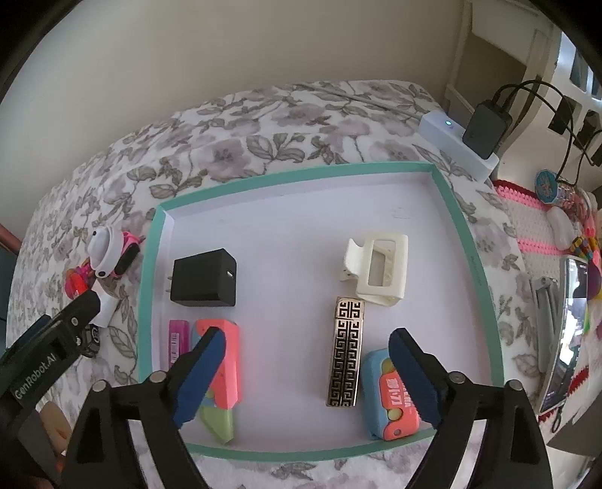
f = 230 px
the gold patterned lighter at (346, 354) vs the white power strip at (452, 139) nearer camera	the gold patterned lighter
